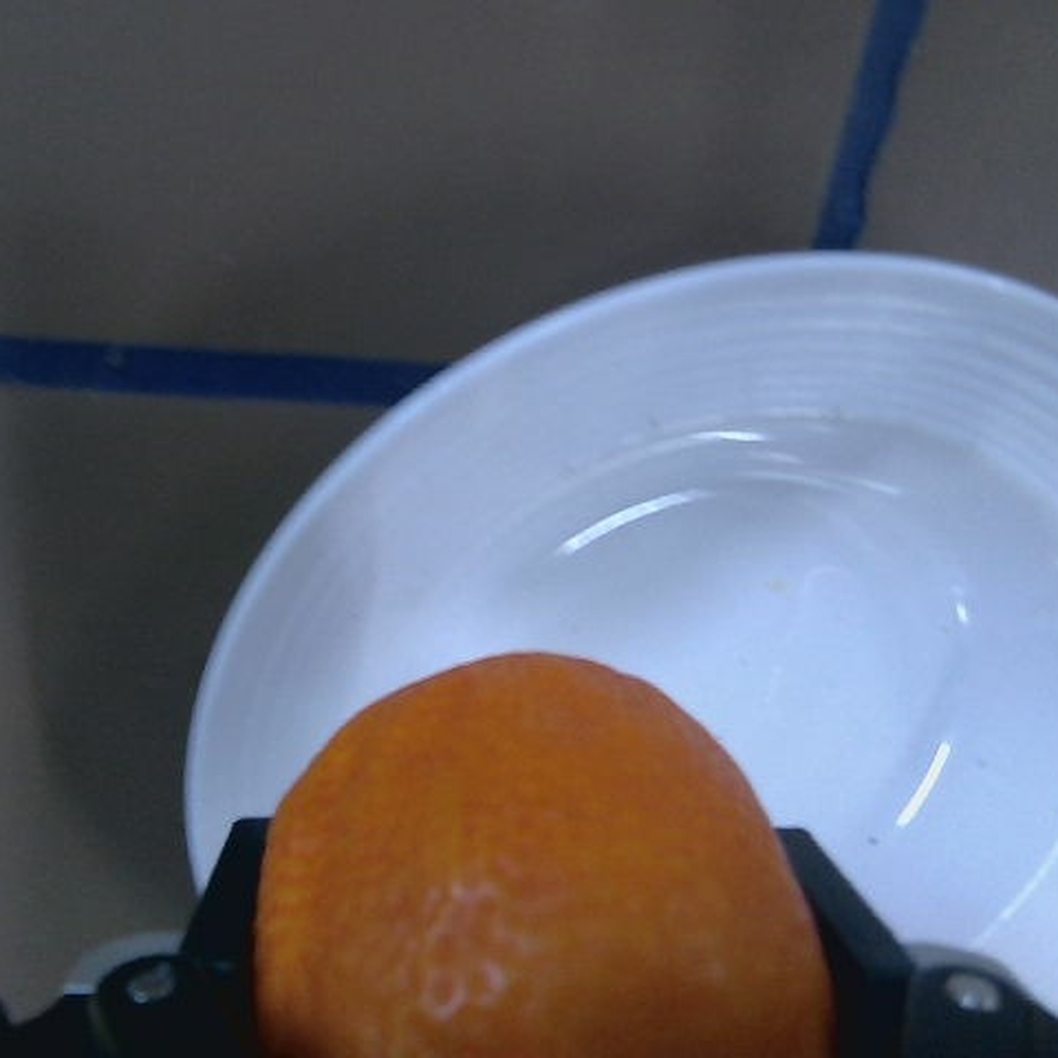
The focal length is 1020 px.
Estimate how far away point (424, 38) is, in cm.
18.7
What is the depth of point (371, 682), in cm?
20.4
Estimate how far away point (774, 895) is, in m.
0.116
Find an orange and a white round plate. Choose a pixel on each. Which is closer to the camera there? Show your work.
Orange: pixel (521, 865), depth ≈ 11.1 cm
White round plate: pixel (805, 490), depth ≈ 20.9 cm
Comparison: 11.1 < 20.9
Closer: orange
